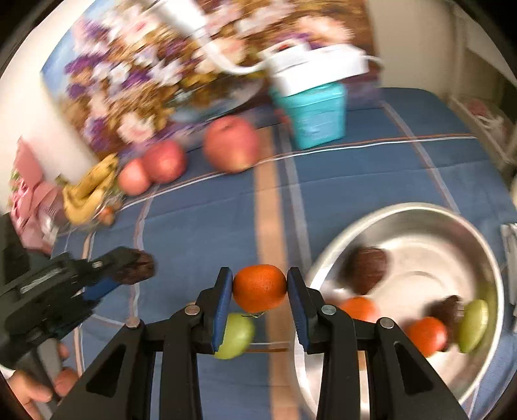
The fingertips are 6.2 centimetres off the table.
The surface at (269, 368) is 0.0 centimetres above the table.
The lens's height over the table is 18.8 centimetres.
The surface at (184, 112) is 6.5 centimetres above the table.
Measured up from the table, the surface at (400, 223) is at 1.7 centimetres.
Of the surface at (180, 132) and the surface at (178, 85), the surface at (180, 132) is lower.
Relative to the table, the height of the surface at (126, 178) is 4.2 centimetres.
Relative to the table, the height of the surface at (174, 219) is 0.0 centimetres.
